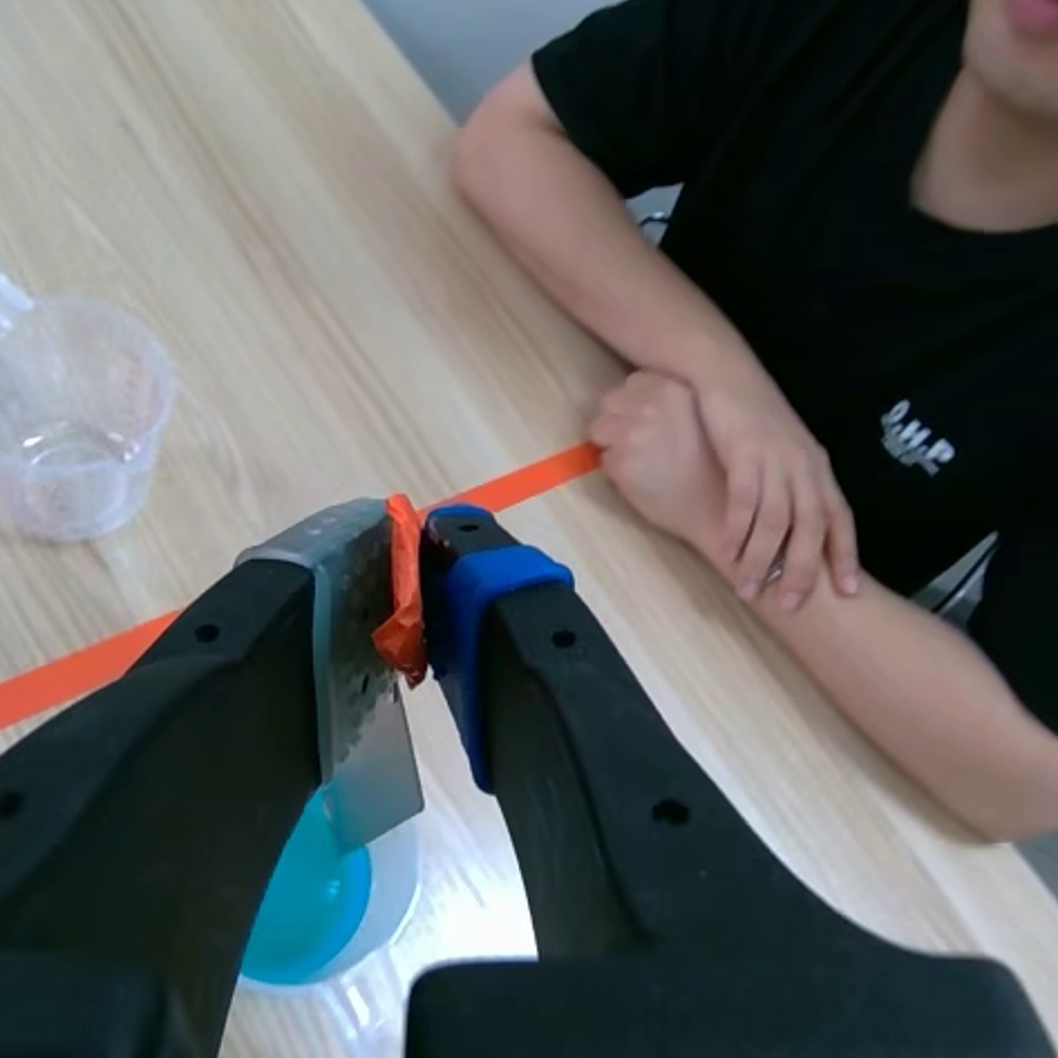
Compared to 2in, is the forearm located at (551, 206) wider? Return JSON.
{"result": true}
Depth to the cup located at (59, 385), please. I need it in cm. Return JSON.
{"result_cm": 43.1}
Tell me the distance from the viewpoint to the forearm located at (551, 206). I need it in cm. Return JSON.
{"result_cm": 59.6}
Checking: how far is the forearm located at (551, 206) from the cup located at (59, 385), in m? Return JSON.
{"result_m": 0.336}
